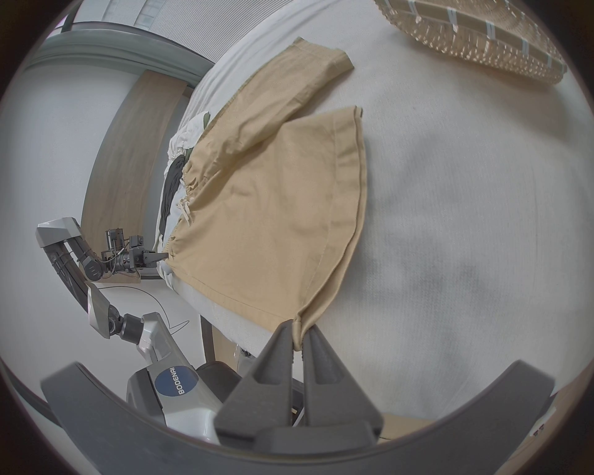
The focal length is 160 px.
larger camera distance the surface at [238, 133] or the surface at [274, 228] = The surface at [238, 133].
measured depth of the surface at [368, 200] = 12.8 cm.
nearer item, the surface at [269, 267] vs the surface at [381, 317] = The surface at [381, 317].
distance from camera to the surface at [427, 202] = 9.8 cm.
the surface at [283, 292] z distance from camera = 16.5 cm.
